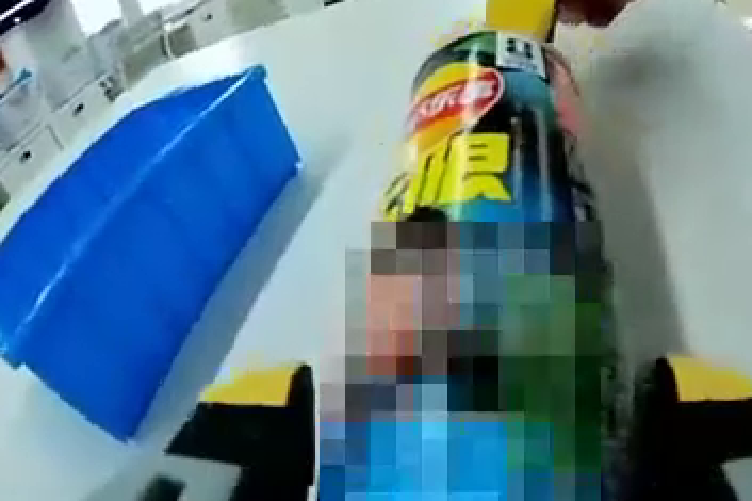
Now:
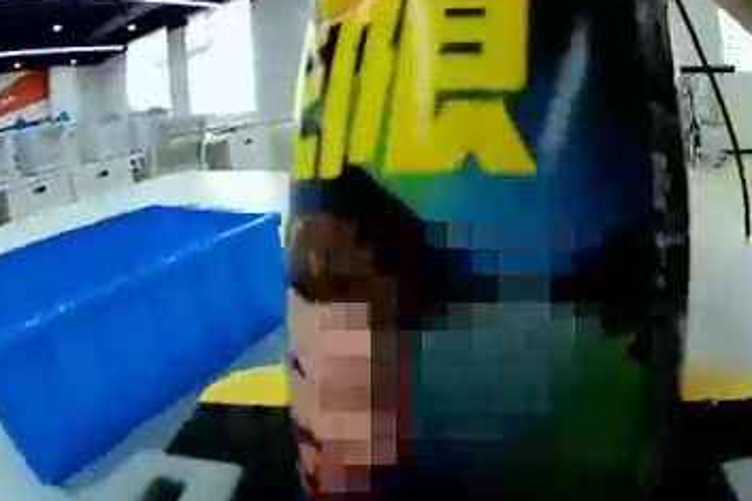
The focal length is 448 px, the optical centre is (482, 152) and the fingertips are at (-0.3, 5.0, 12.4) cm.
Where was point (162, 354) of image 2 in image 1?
[184, 250]
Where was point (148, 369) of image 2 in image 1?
[174, 272]
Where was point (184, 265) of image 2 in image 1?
[181, 149]
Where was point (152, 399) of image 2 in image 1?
[189, 300]
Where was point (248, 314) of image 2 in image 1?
[256, 183]
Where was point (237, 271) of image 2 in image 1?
[235, 137]
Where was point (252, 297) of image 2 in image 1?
[257, 162]
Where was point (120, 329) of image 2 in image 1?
[137, 244]
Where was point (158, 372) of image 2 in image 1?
[186, 269]
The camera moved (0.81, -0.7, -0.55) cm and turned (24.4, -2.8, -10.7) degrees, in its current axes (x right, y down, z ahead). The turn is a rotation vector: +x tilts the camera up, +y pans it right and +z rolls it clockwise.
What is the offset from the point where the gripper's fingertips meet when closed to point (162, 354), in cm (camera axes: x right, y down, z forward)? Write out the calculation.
Same point in image 1: (184, 250)
Lens distortion: too large to triangulate
Depth by eye ≈ 16.6 cm
Right of the camera ≈ -16.1 cm
Down from the camera ≈ 10.2 cm
Offset = (right, down, depth) − fingertips = (-16.1, 10.2, 16.6) − (-0.3, 5.0, 12.4) = (-15.8, 5.2, 4.2) cm
Would the fingertips close on that exact spot? no
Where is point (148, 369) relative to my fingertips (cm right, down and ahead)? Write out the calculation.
Same point in image 1: (174, 272)
Lens distortion: too large to triangulate
Depth by eye ≈ 15.4 cm
Right of the camera ≈ -16.4 cm
Down from the camera ≈ 10.6 cm
Offset = (right, down, depth) − fingertips = (-16.4, 10.6, 15.4) − (-0.3, 5.0, 12.4) = (-16.1, 5.6, 3.0) cm
Would the fingertips close on that exact spot? no
